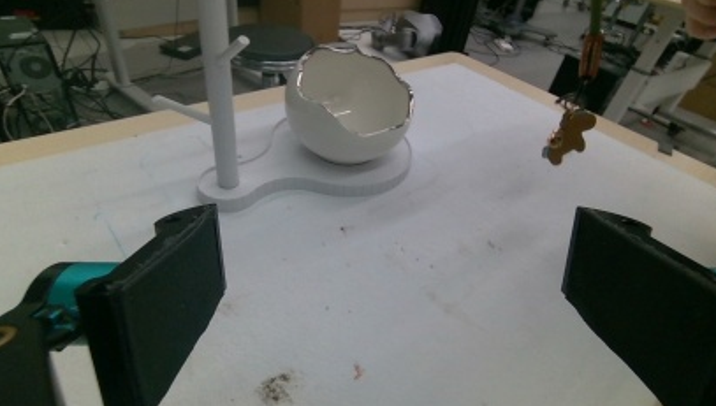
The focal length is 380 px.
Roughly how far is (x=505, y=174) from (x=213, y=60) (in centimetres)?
36.0

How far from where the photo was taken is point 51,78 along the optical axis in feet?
4.524

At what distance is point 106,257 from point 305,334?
17.5 cm

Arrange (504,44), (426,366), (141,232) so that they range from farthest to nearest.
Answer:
(504,44) → (141,232) → (426,366)

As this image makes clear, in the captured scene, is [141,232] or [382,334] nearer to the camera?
[382,334]

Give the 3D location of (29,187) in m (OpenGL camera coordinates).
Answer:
(-0.308, 0.015, -0.353)

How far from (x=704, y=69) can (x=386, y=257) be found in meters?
2.669

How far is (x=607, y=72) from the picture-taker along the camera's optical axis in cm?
185.6

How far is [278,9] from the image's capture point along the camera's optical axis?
228.5cm

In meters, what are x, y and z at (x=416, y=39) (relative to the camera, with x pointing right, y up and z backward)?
(0.354, 0.997, -2.320)

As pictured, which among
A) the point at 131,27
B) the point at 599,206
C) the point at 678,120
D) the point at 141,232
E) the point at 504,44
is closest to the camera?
the point at 141,232

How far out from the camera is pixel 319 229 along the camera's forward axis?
1.188ft

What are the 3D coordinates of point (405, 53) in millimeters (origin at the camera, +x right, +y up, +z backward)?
(300, 944, -2406)

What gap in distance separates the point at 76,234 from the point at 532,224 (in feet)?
1.430

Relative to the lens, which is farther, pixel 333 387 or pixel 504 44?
pixel 504 44

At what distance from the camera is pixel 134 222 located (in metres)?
0.337

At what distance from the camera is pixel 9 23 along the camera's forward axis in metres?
1.385

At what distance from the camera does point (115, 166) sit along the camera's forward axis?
15.45 inches

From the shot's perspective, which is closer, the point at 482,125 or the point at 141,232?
the point at 141,232

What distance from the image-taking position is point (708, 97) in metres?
2.383

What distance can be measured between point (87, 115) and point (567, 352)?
187.3cm

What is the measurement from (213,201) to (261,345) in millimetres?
154

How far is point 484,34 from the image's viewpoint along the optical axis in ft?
10.784
